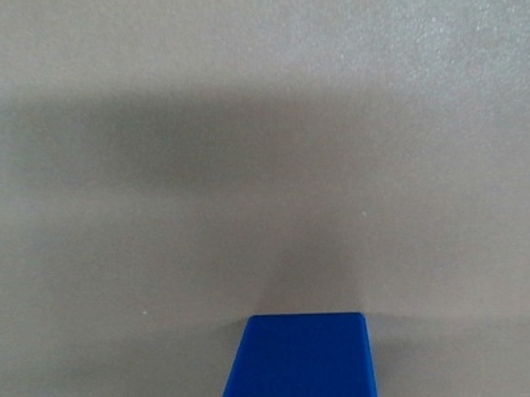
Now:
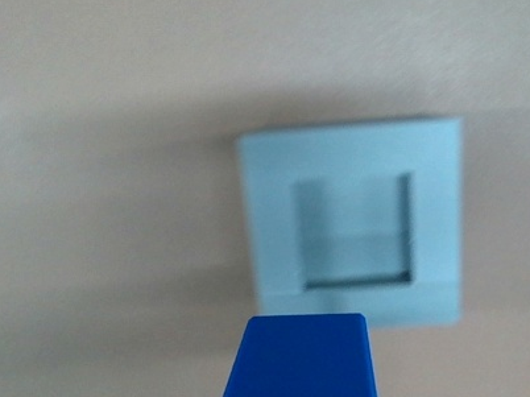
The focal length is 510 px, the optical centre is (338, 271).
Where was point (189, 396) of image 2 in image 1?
[462, 254]
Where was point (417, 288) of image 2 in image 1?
out of view
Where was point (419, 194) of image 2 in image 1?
out of view
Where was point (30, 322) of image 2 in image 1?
[196, 83]
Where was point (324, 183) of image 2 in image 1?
out of view
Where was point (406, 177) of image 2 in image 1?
out of view
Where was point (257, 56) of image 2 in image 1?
out of view
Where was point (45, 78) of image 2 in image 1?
out of view
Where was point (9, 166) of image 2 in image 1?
out of view
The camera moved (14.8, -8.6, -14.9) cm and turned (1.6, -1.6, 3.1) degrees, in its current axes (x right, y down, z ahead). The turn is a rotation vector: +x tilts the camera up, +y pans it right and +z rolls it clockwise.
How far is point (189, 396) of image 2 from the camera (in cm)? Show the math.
Match in image 1: (462, 254)
Lens distortion: small
Without the rotation = (462, 254) rotated by (-1.6, 1.6, -3.1) degrees = (476, 261)
Parallax in x = 476 − 189 = 287 px
Pixels from centre = 476 − 338 = 138 px
Depth = (focal length × move right − pixels from centre × move ahead) / parallax = (510 × 14.8 − 138 × (-14.9)) / 287 = (7548 − (-2056.2)) / 287 = 9604.2 / 287 = 33.5 cm
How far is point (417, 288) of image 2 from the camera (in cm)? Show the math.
Match in image 1: out of view, so can't triangulate
Estimated depth ≈ 22.9 cm
